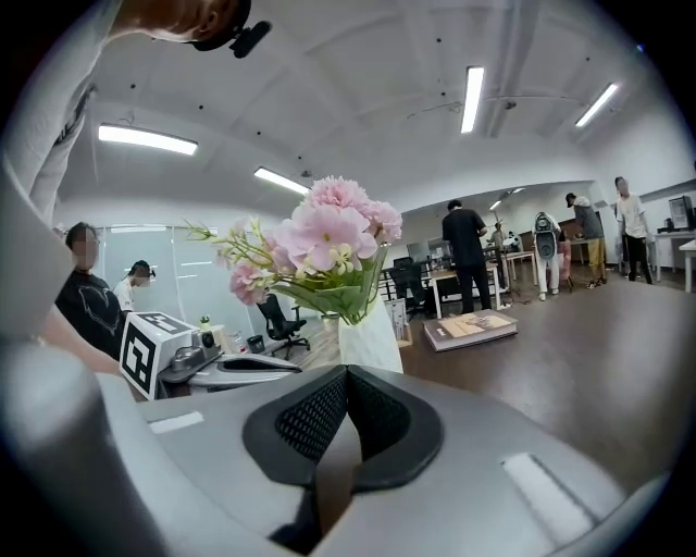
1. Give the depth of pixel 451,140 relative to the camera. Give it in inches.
100.3 inches
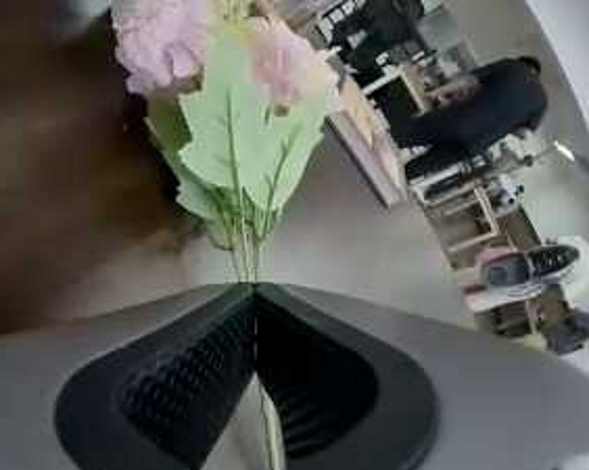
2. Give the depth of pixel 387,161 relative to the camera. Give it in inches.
18.3 inches
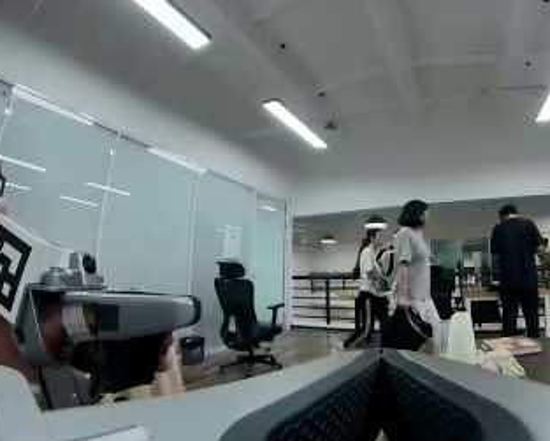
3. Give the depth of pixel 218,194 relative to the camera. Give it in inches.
150.4 inches
